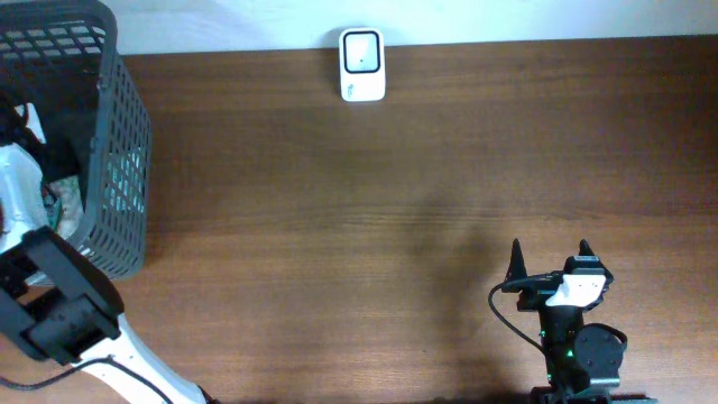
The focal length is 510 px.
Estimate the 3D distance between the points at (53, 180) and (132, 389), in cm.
39.3
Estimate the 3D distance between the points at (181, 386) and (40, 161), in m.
0.34
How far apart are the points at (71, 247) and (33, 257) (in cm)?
4.1
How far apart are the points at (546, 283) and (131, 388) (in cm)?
54.4
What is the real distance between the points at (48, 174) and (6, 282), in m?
0.32
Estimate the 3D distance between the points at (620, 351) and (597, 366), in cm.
3.5
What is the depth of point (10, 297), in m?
0.49
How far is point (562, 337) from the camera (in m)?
0.68
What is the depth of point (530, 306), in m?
0.74
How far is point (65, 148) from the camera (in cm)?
80.5
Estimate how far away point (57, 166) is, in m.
0.80
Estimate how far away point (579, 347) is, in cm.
60.0
